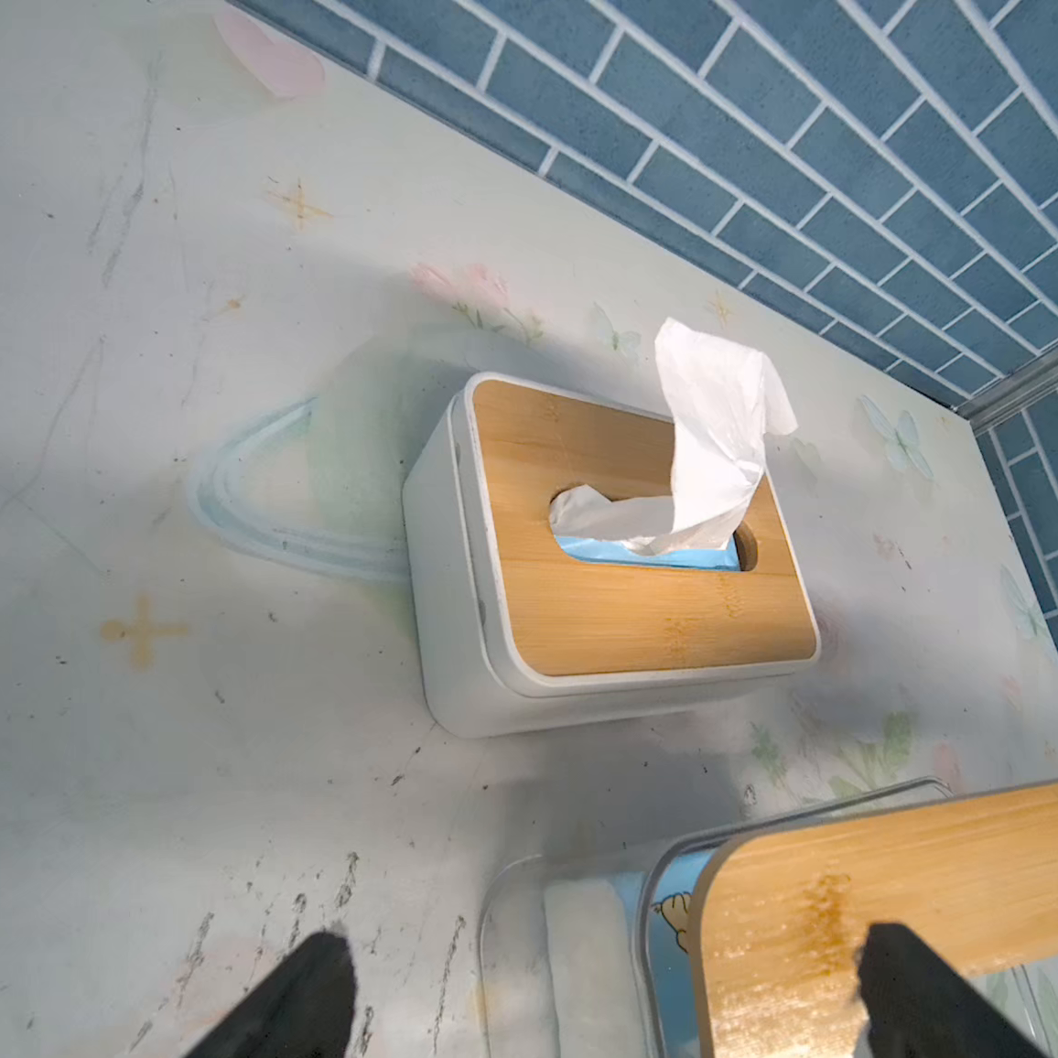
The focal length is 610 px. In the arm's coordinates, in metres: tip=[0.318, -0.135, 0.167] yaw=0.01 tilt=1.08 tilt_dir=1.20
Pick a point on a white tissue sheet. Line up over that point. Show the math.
White tissue sheet: at (715, 375)
Spot straight below the gripper: (341, 937)
Gap right in the image ≈ 0.051 m
Gap up in the image ≈ 0.152 m
Image right, in the arm's axes = (cos(yaw), sin(yaw)) = (cos(0.01), sin(0.01)) = (1.000, 0.010)
Image up, in the arm's axes = (-sin(yaw), cos(yaw)) = (-0.010, 1.000)
Move = gap right · image right + gap up · image up = 0.051 · (1.000, 0.010) + 0.152 · (-0.010, 1.000) = (0.049, 0.153) m
Goal = tip + move = (0.318, -0.135) + (0.049, 0.153) = (0.367, 0.018) m
Length of the move = √(0.049² + 0.153²) = 0.161 m
Lined up to begin with (within 0.02 m)? 0.161 ≥ 0.02, so no
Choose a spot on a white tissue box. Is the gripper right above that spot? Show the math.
White tissue box: at (556, 642)
Spot straight below the gripper: (341, 937)
Gap right in the image ≈ 0.037 m
Gap up in the image ≈ 0.084 m
Image right, in the arm's axes = (cos(yaw), sin(yaw)) = (cos(0.01), sin(0.01)) = (1.000, 0.010)
Image up, in the arm's axes = (-sin(yaw), cos(yaw)) = (-0.010, 1.000)
Move = gap right · image right + gap up · image up = 0.037 · (1.000, 0.010) + 0.084 · (-0.010, 1.000) = (0.036, 0.084) m
Goal = tip + move = (0.318, -0.135) + (0.036, 0.084) = (0.354, -0.051) m
Length of the move = √(0.036² + 0.084²) = 0.091 m
Lined up (within 0.02 m)? 0.091 ≥ 0.02, so no
